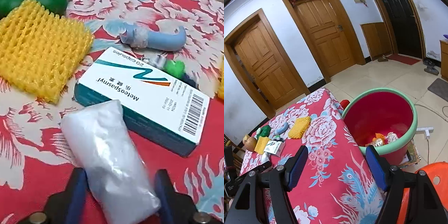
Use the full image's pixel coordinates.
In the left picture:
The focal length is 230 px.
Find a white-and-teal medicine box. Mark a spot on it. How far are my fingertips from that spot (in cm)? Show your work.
Where the fingertips would meet: pixel (122, 176), depth ≈ 13.1 cm
White-and-teal medicine box: pixel (145, 101), depth ≈ 14.9 cm
Forward = object depth − fingertip depth = 14.9 − 13.1 = 1.8 cm
Right of the fingertips ≈ 1.5 cm
Down from the fingertips ≈ -4.5 cm
Distance = √(forward² + right² + down²) = √(1.8² + 1.5² + (-4.5)²) = 5.1 cm
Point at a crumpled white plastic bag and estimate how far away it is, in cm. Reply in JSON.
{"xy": [108, 157], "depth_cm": 11.3}
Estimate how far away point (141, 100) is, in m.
0.149
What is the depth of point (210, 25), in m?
0.284
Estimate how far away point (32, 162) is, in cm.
12.8
